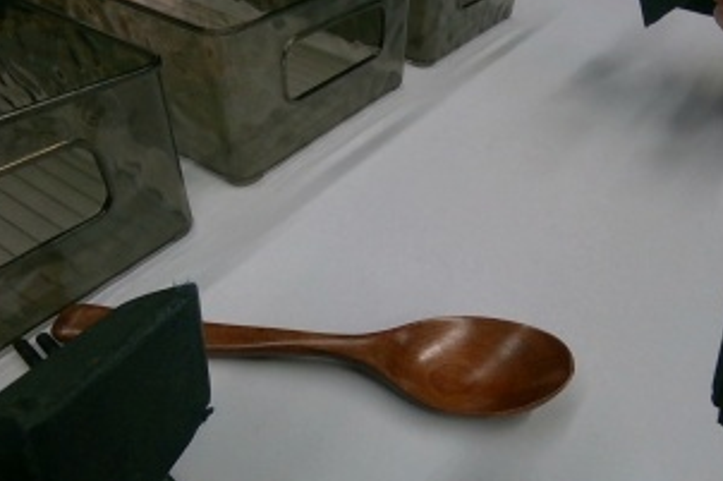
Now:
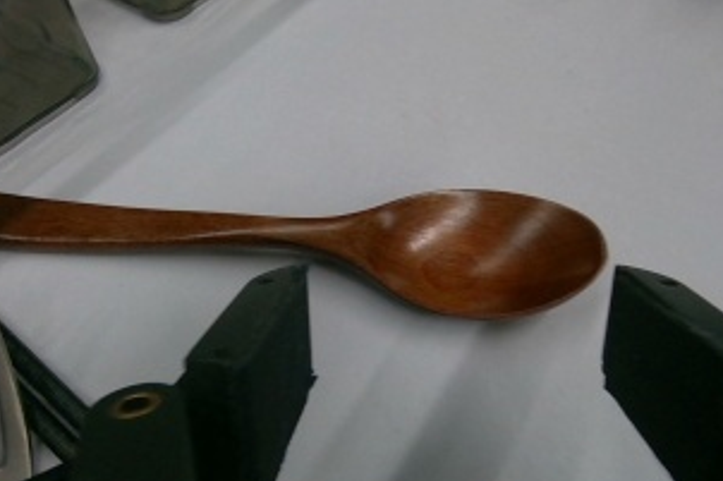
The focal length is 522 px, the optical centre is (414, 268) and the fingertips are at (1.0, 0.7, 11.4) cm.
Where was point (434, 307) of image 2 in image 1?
[437, 406]
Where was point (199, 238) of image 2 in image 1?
[261, 346]
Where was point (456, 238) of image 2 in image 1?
[456, 353]
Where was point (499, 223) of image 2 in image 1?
[490, 343]
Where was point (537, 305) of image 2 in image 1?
[518, 406]
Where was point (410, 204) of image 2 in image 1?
[421, 326]
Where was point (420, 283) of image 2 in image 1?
[427, 387]
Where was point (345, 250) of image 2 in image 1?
[370, 359]
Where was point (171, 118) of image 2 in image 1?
[242, 257]
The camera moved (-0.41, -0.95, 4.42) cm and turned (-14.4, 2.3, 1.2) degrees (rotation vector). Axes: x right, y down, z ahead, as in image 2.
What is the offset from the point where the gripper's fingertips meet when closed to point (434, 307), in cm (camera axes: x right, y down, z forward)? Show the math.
Same point in image 1: (437, 406)
Lens distortion: small
Corrected for the turn = (437, 406) rotated by (14.4, -2.3, -1.2) degrees = (417, 271)
Parallax in y = 271 − 307 = -36 px
Pixels from centre = 271 − 268 = 3 px
Depth = (focal length × move down − pixels from centre × move ahead) / parallax = (522 × (-0.95) − 3 × 4.42) / (-36) = (-495.9 − 13.26) / (-36) = -509.16 / (-36) = 14.1 cm
Right of the camera = (x − centre x) × depth / focal length = (434 − 414) × 14.1 / 522 = 0.5 cm
Down from the camera = (y − centre y) × depth / focal length = (307 − 268) × 14.1 / 522 = 1.1 cm
Offset = (right, down, depth) − fingertips = (0.5, 1.1, 14.1) − (1.0, 0.7, 11.4) = (-0.5, 0.4, 2.7) cm
Between the fingers? no
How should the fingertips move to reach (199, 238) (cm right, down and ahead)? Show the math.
Same point in image 1: (261, 346)
Lens distortion: small
Corrected for the turn = (261, 346) rotated by (14.4, -2.3, -1.2) degrees = (239, 218)
Parallax in x = 239 − 199 = 40 px
Pixels from centre = 239 − 414 = -175 px
Depth = (focal length × move right − pixels from centre × move ahead) / parallax = (522 × (-0.41) − (-175) × 4.42) / 40 = (-214.02 − (-773.5)) / 40 = 559.48 / 40 = 14.0 cm
Right of the camera = (x − centre x) × depth / focal length = (199 − 414) × 14.0 / 522 = -5.8 cm
Down from the camera = (y − centre y) × depth / focal length = (238 − 268) × 14.0 / 522 = -0.8 cm
Offset = (right, down, depth) − fingertips = (-5.8, -0.8, 14.0) − (1.0, 0.7, 11.4) = (-6.8, -1.5, 2.6) cm
Between the fingers? no
